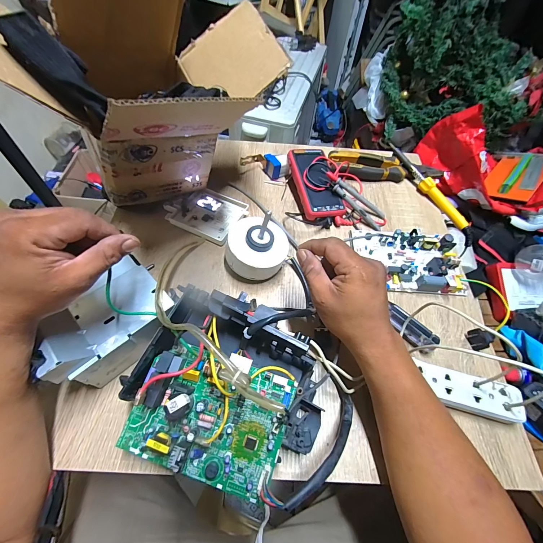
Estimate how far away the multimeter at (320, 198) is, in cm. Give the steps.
Opposite edges: (303, 149), (326, 218)
Actual span ≈ 13.4 cm
Apparent span = √((326 − 303)² + (218 − 149)²) = 73 px
Focal length ≈ 270 px
Depth = focal length × actual span ÷ apparent span = 270 × 13.4 ÷ 73 = 49.6 cm
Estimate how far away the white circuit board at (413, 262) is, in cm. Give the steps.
Opposite edges: (350, 246), (459, 252)
Actual span ≈ 17.8 cm
Apparent span = √((459 − 350)² + (252 − 246)²) = 109 px
Depth = focal length × actual span ÷ apparent span = 270 × 17.8 ÷ 109 = 44.1 cm
